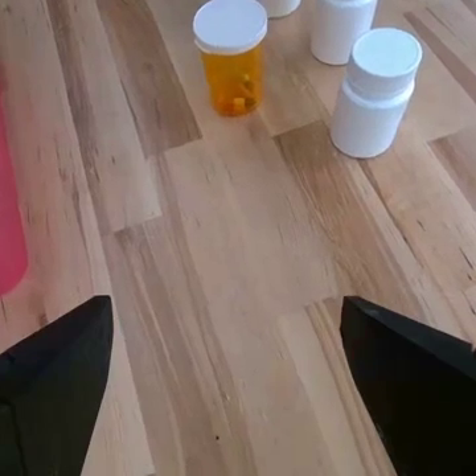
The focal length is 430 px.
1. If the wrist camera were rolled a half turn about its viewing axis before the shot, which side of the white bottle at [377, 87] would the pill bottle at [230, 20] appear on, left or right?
right
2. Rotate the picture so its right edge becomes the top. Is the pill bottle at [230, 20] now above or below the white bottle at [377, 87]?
below
